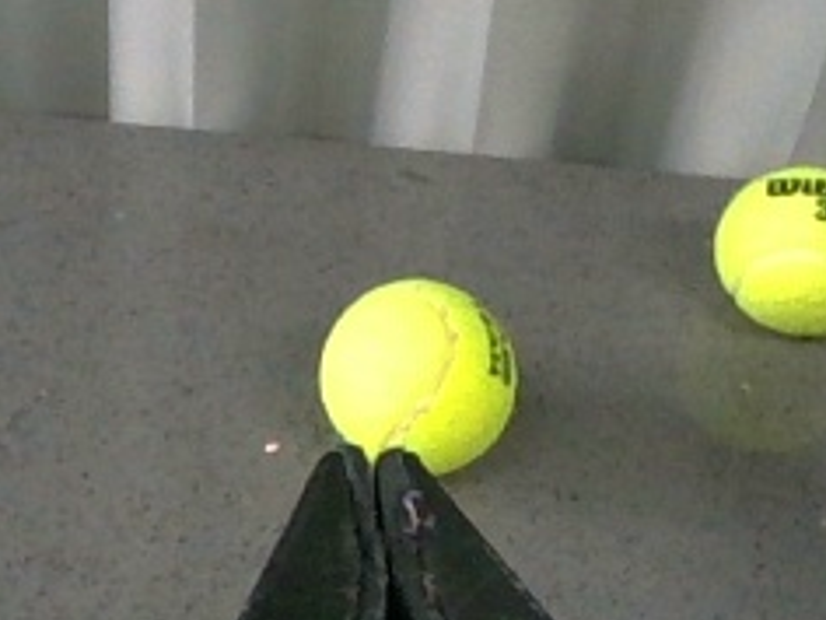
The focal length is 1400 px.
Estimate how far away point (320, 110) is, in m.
0.69
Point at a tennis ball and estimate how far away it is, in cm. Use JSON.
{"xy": [418, 366], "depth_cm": 46.2}
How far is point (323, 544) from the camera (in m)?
0.09
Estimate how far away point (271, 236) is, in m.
0.62
